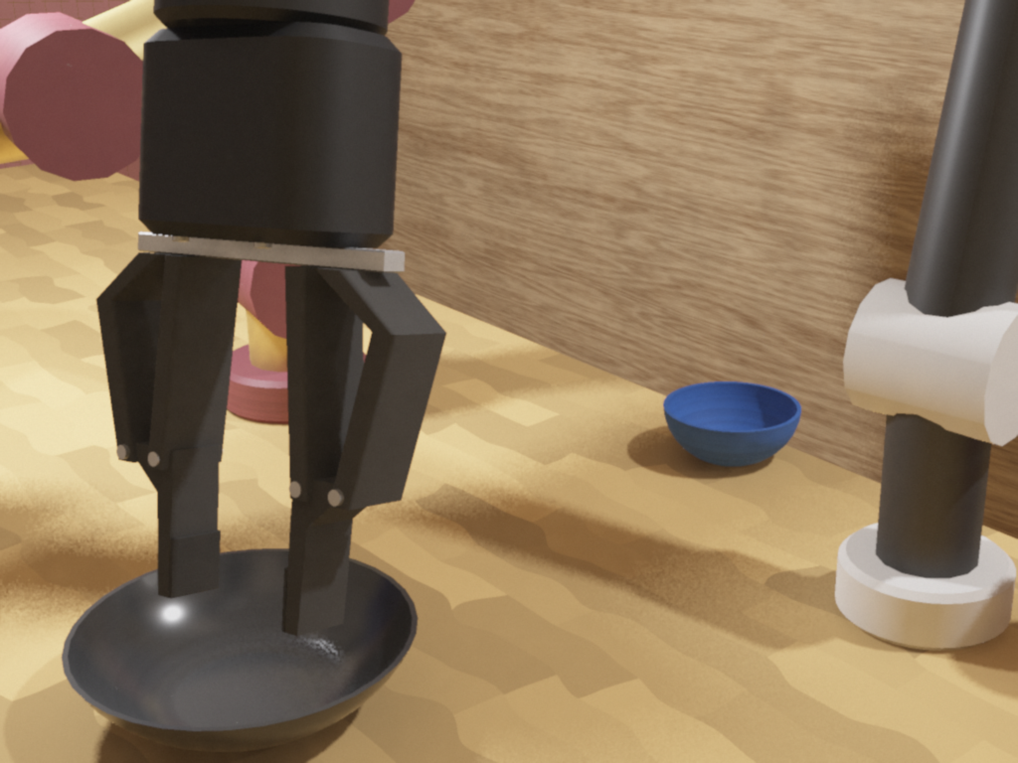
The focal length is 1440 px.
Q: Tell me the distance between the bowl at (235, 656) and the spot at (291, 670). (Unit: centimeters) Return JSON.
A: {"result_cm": 3.6}
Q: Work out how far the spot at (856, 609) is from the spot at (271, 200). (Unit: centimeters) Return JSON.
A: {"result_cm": 51.1}
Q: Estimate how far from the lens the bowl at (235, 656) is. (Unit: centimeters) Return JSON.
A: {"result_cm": 77.9}
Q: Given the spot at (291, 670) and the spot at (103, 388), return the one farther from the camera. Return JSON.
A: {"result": "spot at (103, 388)"}
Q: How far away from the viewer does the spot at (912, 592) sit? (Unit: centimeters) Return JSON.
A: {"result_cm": 77.0}
